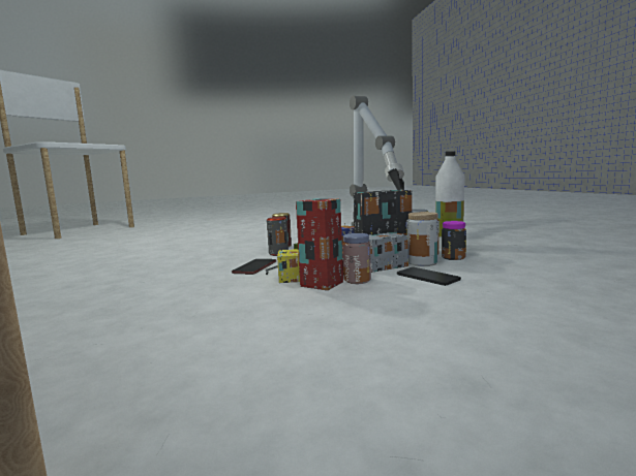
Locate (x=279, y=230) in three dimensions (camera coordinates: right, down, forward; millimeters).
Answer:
(-123, -23, 1207)

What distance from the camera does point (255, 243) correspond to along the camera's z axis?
147.4 centimetres

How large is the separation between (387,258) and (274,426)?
64.8 cm

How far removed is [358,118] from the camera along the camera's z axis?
1585mm

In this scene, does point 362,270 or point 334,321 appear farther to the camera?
point 362,270

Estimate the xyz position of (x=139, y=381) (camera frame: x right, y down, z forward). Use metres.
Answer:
(-0.236, 0.189, 0.499)

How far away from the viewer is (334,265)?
856mm

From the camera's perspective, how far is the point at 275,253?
3.995ft

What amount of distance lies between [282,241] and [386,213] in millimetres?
354

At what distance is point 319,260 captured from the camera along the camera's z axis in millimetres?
837

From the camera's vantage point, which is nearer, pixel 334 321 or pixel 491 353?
pixel 491 353

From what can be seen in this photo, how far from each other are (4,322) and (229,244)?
1.220 meters

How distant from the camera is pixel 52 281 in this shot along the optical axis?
3.396 ft

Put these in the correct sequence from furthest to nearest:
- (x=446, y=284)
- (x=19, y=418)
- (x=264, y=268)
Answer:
(x=264, y=268) → (x=446, y=284) → (x=19, y=418)

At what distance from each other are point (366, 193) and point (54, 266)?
3.351ft

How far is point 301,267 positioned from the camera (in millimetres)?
866

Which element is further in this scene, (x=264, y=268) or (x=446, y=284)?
(x=264, y=268)

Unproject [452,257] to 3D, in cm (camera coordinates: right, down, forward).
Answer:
(37.9, 5.5, 105.2)

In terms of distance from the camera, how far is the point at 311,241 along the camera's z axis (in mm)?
838

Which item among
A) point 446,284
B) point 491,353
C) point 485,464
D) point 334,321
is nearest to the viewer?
point 485,464

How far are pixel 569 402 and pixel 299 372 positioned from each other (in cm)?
31.5

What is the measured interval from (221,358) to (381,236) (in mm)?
571

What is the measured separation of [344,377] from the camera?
1.586 feet
